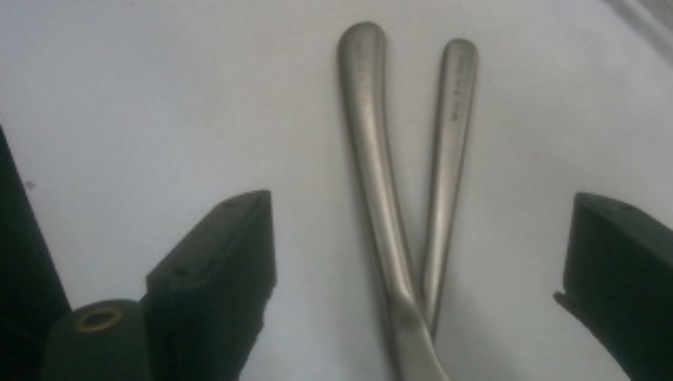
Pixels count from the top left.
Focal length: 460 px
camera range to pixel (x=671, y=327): 7 centimeters
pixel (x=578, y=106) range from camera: 16 centimeters
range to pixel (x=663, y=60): 17 centimeters
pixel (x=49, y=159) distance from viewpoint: 17 centimeters
